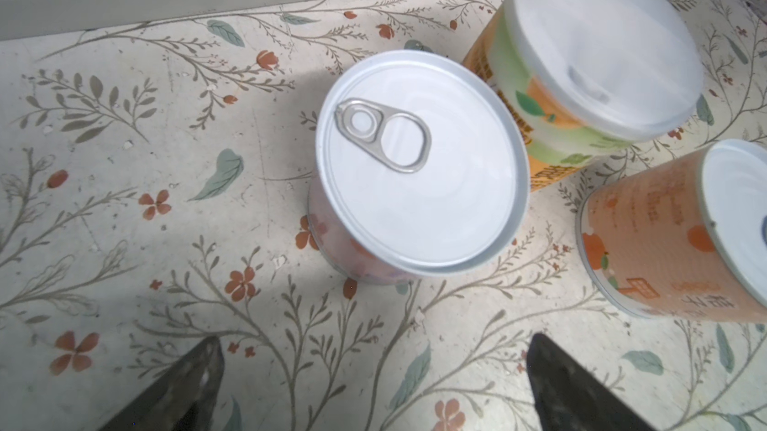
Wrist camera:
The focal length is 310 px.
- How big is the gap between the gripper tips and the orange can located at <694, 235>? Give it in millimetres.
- 140 millimetres.
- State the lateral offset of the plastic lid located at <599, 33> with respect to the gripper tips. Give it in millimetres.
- Right by 77 millimetres.
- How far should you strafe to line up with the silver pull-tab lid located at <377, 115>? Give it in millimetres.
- Right by 3 millimetres.
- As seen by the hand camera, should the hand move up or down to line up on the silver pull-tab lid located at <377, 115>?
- Up.
